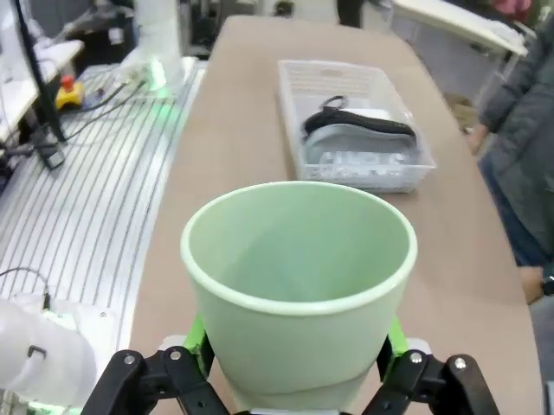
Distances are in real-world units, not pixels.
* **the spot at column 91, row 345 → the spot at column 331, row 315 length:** 0.504 m
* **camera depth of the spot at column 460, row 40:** 3.604 m
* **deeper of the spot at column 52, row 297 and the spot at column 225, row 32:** the spot at column 225, row 32
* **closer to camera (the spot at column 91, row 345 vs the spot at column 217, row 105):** the spot at column 91, row 345
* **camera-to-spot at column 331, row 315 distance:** 0.071 m
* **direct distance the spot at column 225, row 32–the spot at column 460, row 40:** 4.584 m
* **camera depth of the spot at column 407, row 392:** 0.081 m
